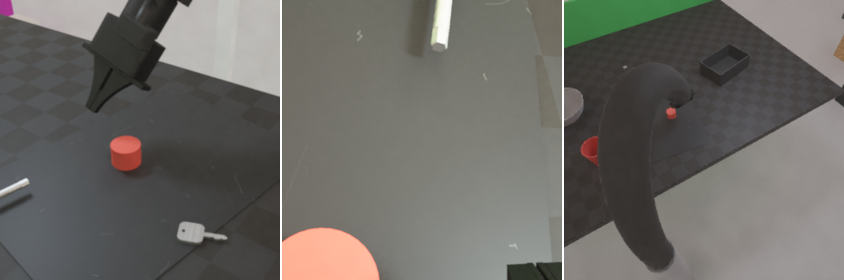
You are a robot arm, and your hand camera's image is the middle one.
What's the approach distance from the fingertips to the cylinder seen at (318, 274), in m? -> 0.010 m
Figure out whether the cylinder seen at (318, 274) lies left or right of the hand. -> left
